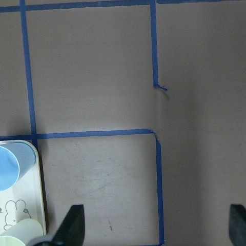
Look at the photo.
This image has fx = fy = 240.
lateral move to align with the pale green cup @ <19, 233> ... Left: 225 millimetres.
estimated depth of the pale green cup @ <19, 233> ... 410 millimetres.
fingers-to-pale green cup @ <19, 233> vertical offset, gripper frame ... Down: 160 millimetres.
